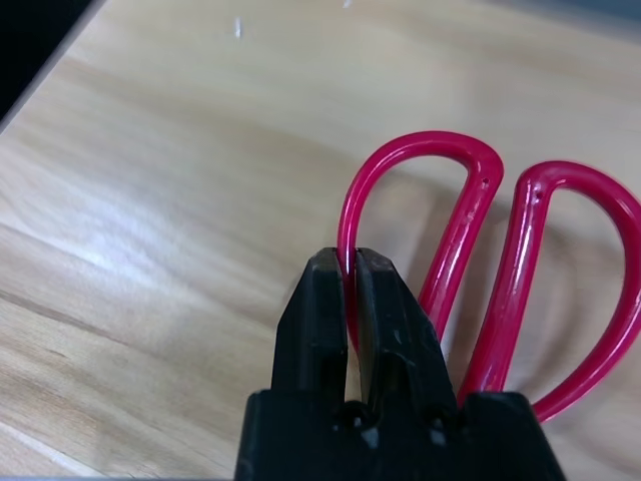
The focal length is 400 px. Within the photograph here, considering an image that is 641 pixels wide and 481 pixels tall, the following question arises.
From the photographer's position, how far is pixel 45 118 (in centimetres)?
15.8

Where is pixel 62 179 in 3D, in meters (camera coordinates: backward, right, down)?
(-0.147, -0.096, -0.023)

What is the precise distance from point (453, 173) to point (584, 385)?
0.259ft

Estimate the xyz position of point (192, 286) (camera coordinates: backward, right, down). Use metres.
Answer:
(-0.132, -0.042, 0.015)

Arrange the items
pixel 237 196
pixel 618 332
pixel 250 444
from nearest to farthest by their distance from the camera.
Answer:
pixel 250 444, pixel 618 332, pixel 237 196

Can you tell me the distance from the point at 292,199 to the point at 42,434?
4.17 inches

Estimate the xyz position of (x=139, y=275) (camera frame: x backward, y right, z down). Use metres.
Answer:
(-0.134, -0.061, 0.012)

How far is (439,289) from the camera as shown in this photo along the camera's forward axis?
4.51 inches

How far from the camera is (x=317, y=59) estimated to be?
0.163 metres

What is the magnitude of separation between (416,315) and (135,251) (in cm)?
9.8

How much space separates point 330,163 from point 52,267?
10.3 centimetres

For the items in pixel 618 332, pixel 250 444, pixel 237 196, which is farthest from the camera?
pixel 237 196

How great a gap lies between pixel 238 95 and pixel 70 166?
0.069 metres

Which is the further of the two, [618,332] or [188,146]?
[188,146]

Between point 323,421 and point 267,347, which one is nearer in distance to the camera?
point 323,421

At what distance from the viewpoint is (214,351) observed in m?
0.125

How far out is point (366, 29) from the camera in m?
0.167

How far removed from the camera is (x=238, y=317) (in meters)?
0.129

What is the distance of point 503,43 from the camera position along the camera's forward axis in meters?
0.163

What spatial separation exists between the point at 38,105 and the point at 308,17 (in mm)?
118

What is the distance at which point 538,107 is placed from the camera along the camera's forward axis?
15.3 centimetres

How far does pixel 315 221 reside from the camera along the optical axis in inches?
5.49

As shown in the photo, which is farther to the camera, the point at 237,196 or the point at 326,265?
the point at 237,196
